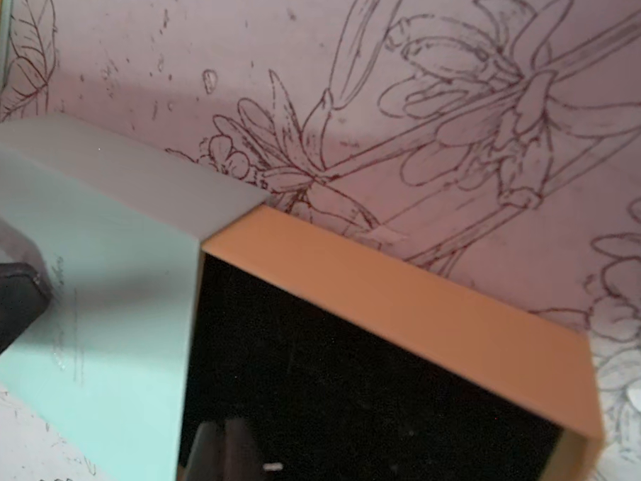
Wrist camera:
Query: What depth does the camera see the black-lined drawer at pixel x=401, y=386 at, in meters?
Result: 0.115
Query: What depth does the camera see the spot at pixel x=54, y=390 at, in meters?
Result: 0.151
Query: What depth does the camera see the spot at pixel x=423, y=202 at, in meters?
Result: 0.121
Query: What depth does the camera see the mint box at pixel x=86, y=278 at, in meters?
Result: 0.126
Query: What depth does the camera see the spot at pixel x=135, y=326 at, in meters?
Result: 0.124
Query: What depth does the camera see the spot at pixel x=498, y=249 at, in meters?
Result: 0.119
